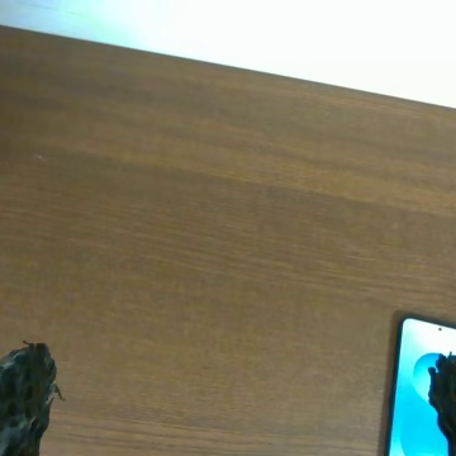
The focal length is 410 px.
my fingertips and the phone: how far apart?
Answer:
My estimate: 343 millimetres.
